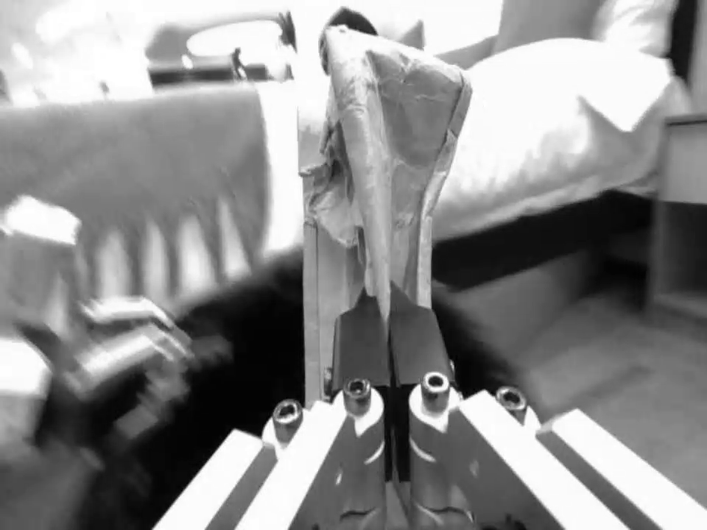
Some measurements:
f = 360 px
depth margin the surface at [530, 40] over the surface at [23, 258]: 958 millimetres
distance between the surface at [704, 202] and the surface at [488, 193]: 599 millimetres
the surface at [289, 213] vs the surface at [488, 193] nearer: The surface at [289, 213]
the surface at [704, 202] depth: 885 millimetres
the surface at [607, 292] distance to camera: 1258 millimetres
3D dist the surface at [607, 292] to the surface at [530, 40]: 698 millimetres
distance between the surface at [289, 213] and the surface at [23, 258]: 387 millimetres
